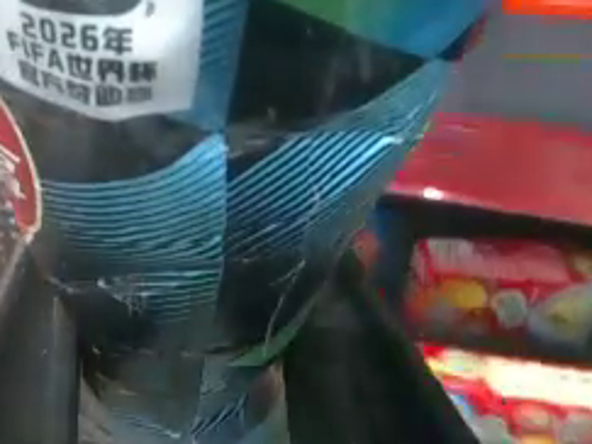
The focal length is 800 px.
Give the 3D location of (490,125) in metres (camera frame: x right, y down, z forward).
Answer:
(0.079, -0.040, 0.368)

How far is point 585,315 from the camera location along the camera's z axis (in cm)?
76.2

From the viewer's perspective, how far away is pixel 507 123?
14.52 inches

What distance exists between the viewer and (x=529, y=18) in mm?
405

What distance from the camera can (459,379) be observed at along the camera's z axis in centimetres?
66.7

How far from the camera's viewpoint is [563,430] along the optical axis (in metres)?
0.685

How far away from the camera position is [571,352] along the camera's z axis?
0.786 m

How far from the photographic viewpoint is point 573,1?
0.403m

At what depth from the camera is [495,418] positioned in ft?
2.251

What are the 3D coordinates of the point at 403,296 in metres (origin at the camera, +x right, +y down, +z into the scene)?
(0.090, 0.067, 0.746)
